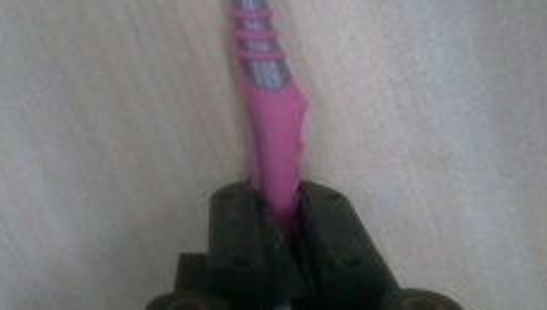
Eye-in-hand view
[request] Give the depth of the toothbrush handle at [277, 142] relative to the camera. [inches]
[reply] Relative to the camera, the toothbrush handle at [277, 142] sits at a depth of 4in.
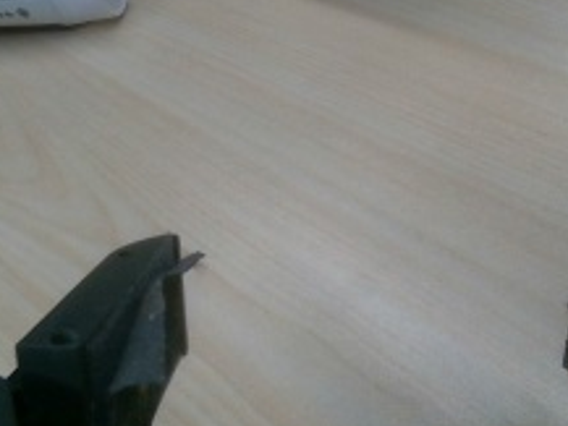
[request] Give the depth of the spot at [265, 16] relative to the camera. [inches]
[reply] Relative to the camera, the spot at [265, 16] sits at a depth of 9in.
